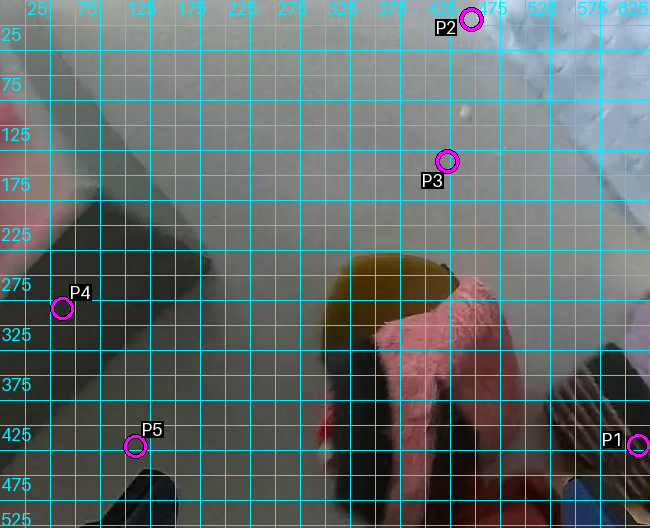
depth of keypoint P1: 0.117 m
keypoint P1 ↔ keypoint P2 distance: 0.184 m
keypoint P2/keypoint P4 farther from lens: keypoint P2
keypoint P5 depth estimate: 0.151 m
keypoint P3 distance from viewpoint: 0.170 m
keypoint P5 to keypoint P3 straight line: 0.157 m
